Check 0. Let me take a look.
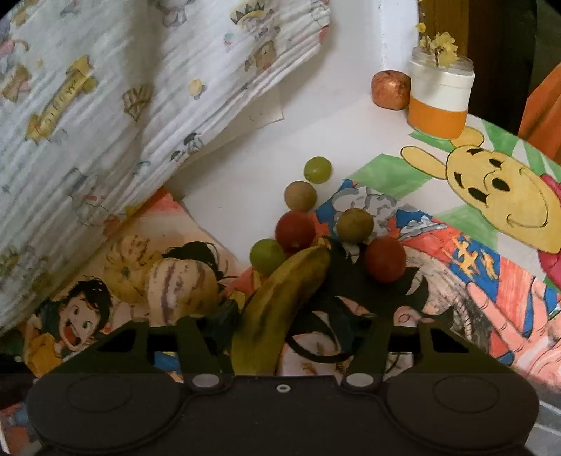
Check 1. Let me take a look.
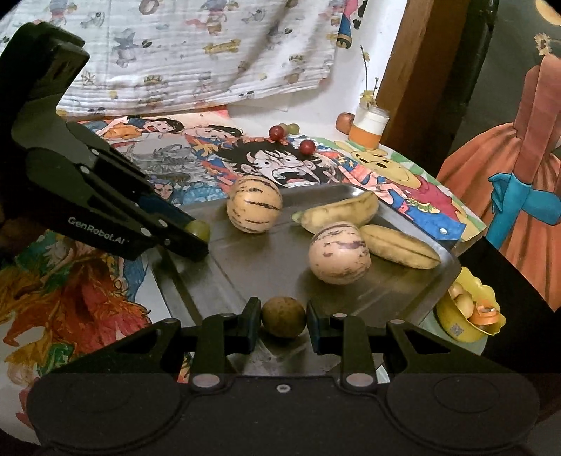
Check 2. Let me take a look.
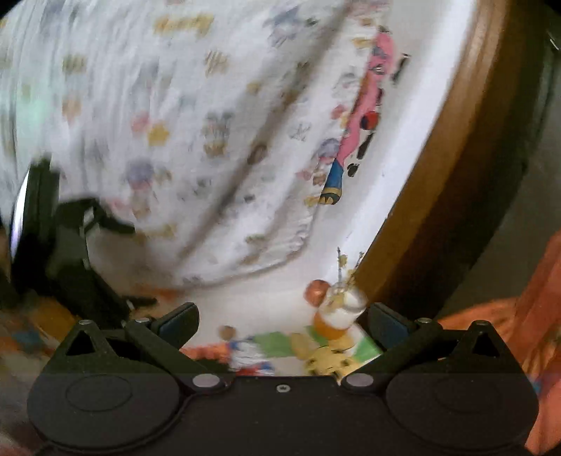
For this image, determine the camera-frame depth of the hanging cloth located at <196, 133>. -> 29.4 cm
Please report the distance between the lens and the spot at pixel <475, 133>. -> 37.8 cm
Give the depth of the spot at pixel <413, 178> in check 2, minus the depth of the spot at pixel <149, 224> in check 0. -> 23.3 cm
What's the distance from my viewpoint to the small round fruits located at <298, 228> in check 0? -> 18.3 cm
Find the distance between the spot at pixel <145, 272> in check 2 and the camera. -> 38.5 cm
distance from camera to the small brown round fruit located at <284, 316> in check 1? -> 13.9 cm
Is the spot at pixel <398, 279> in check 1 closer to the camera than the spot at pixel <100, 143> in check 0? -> no
